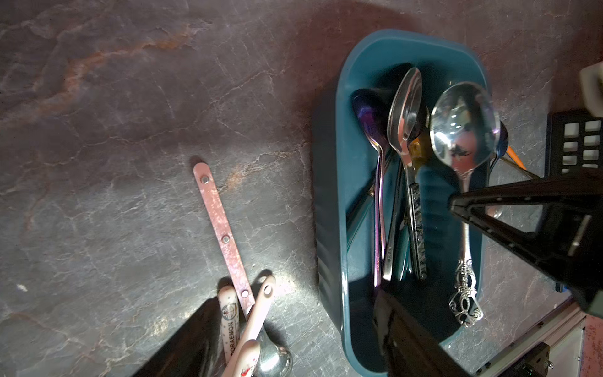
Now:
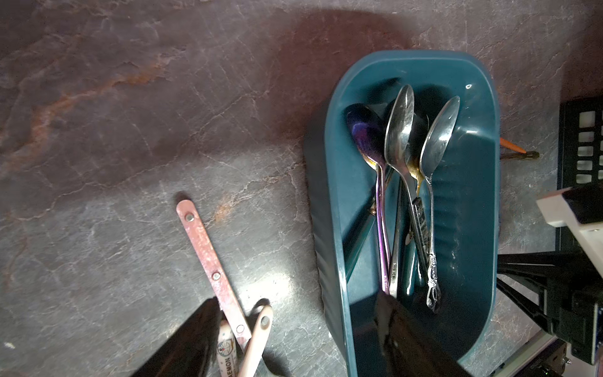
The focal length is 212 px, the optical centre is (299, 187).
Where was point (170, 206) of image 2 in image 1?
[186, 168]
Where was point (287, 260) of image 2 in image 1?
[292, 234]
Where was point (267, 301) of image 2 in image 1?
[270, 271]
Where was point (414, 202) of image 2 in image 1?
[410, 186]
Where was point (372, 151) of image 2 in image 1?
[375, 134]
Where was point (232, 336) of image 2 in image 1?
[236, 300]
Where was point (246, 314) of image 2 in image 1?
[250, 282]
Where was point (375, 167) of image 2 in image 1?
[378, 149]
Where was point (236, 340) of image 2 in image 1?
[240, 305]
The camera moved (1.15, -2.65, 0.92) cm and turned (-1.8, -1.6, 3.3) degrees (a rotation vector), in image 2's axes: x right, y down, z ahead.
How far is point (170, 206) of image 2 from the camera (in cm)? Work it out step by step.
Same point in image 1: (186, 168)
Lens distortion: small
Without the rotation = (186, 168) rotated by (1.8, 1.6, -3.3) degrees = (192, 168)
Parallax in y = 168 - 206 = -38 px
Pixels from centre = 168 - 187 = -19 px
Depth = (focal length × move down - pixels from centre × move ahead) / parallax = (212 × (-2.65) - (-19) × 0.92) / (-38) = (-561.8 - (-17.48)) / (-38) = -544.32 / (-38) = 14.3 cm
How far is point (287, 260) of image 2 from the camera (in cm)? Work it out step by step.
Same point in image 1: (292, 234)
Lens distortion: small
Without the rotation = (292, 234) rotated by (1.8, 1.6, -3.3) degrees = (300, 227)
Parallax in y = 227 - 260 = -33 px
Pixels from centre = 227 - 187 = 40 px
Depth = (focal length × move down - pixels from centre × move ahead) / parallax = (212 × (-2.65) - 40 × 0.92) / (-33) = (-561.8 - 36.8) / (-33) = -598.6 / (-33) = 18.1 cm
